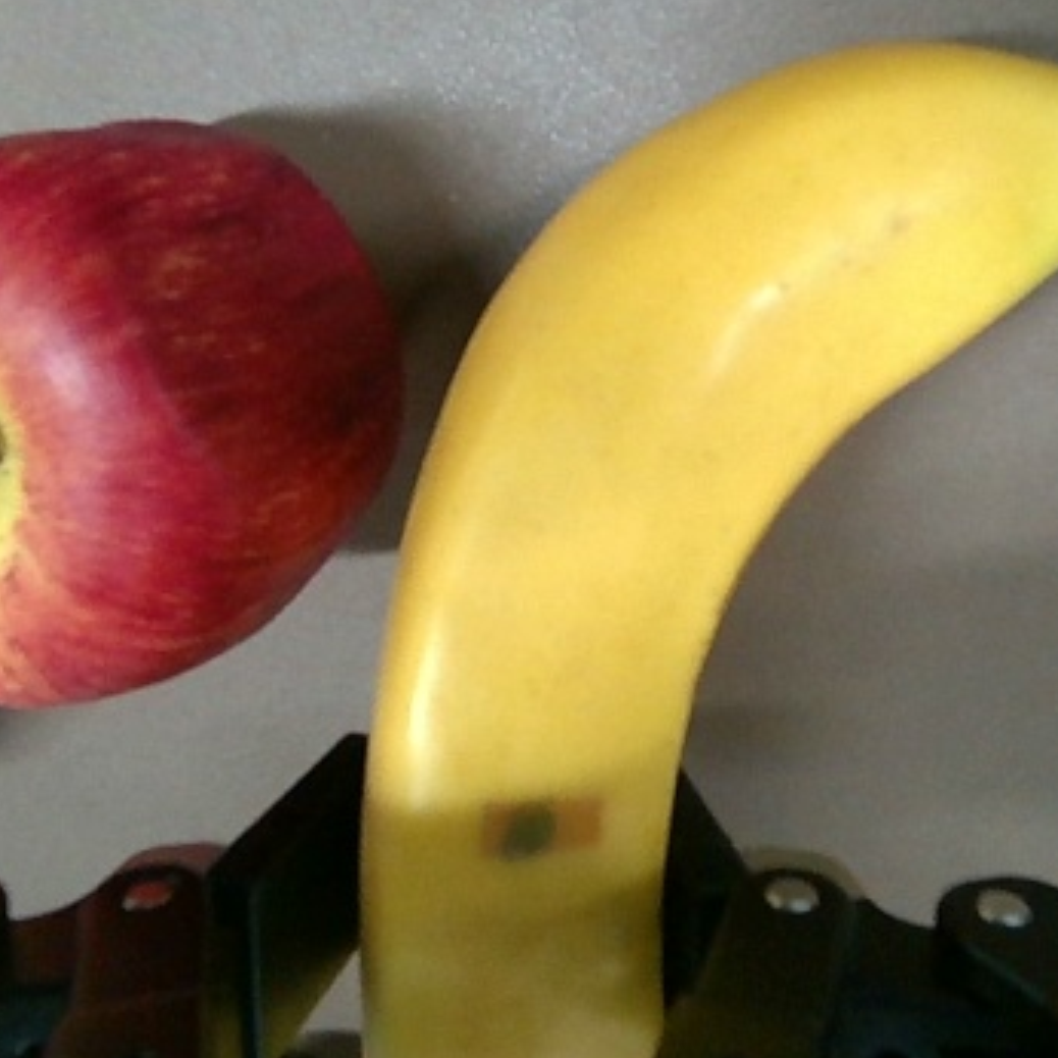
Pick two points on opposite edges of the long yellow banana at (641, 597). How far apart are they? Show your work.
Actual size ≈ 11.9 cm
Opposite edges: (365, 952), (1055, 67)
Size in the image = √((1055 - 365)² + (952 - 67)²) = 1122 px
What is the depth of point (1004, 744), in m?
0.163
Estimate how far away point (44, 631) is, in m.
0.123
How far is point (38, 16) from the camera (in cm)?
17.9
